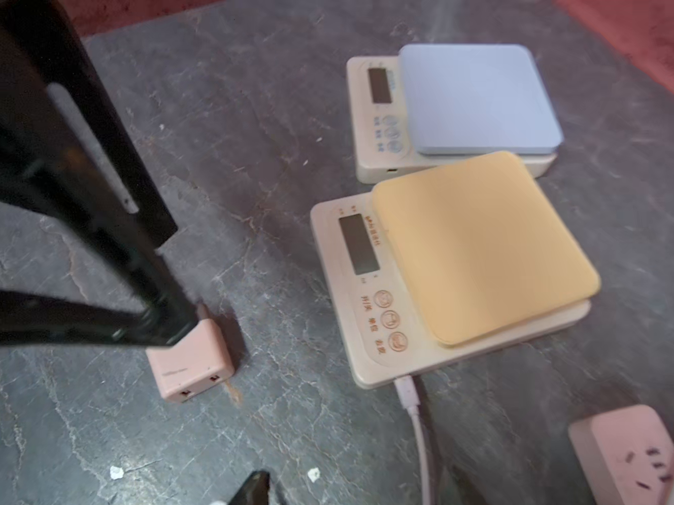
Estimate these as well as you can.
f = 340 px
Input: If the pink power strip @ column 628, row 474 were pushed directly toward the centre of the photo, which way would it move in the image, left or right?
Output: left
Input: Would pulling the pink power strip @ column 628, row 474 toward the plug @ column 407, row 394 mean dragging it to the right in the image?
Output: no
